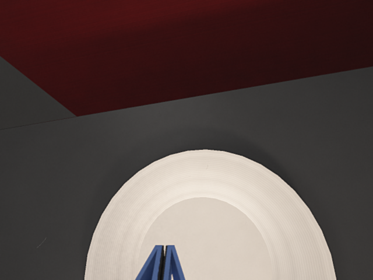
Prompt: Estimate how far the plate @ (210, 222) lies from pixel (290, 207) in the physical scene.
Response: 3.1 in

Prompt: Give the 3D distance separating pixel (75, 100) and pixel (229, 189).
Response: 29.8 in

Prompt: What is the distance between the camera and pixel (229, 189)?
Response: 9.8 in

